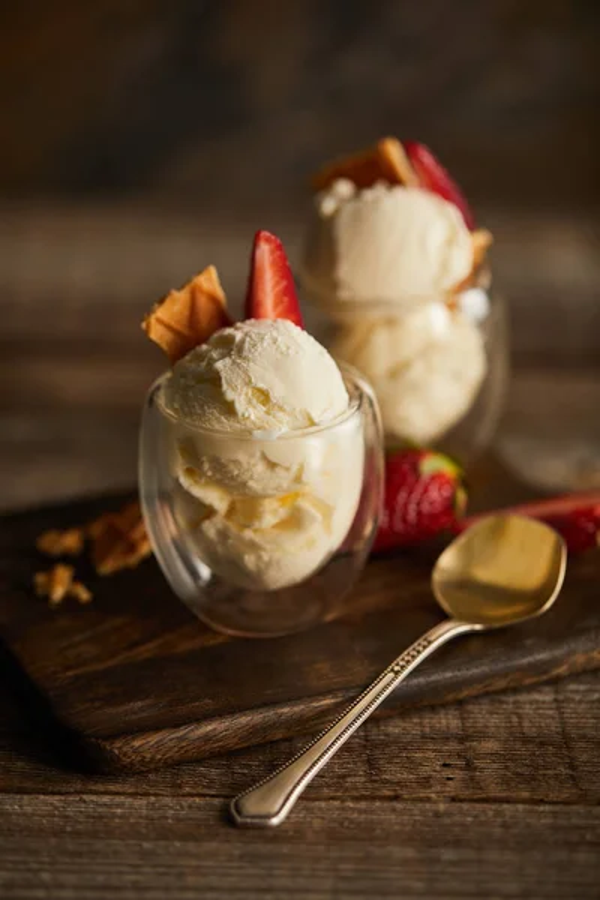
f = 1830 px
**Question:** How far does the camera sit from the double-walled glass near (263,512) (inches)? A rough figure will do. Number only.
**Answer:** 22

**Question:** I want to know how far the spoon bowl near (500,572) is from the camera. (in inches) A rough figure will do. Number only.
**Answer:** 24

**Question:** The surface at (201,359) or the surface at (62,372): which one is nearer the camera?
**Answer:** surface at (201,359)

